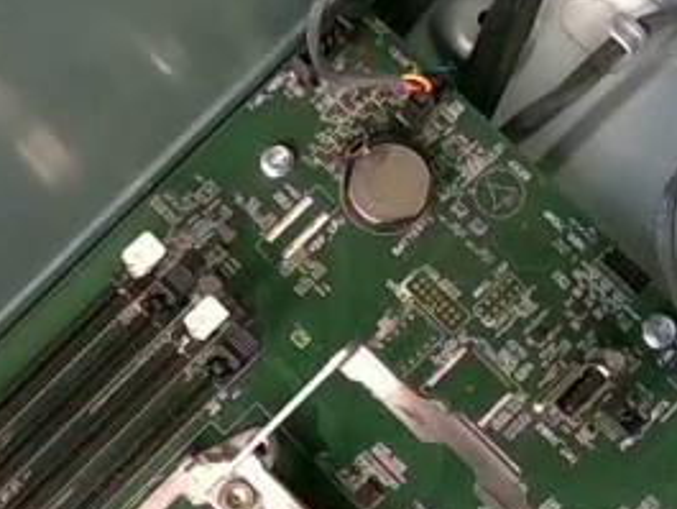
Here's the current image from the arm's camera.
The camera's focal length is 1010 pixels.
the green motherboard @ (489, 285) depth estimate:
0.250 meters.
viewer distance to the surface at (476, 241):
0.252 meters.
the surface at (197, 259) depth (from camera):
0.246 meters.
3D dist the surface at (476, 241) to the green motherboard @ (489, 285):
0.011 meters.
the surface at (215, 175) distance from the surface at (356, 410):
0.067 meters.
the surface at (215, 175) depth (from camera):
0.250 meters.
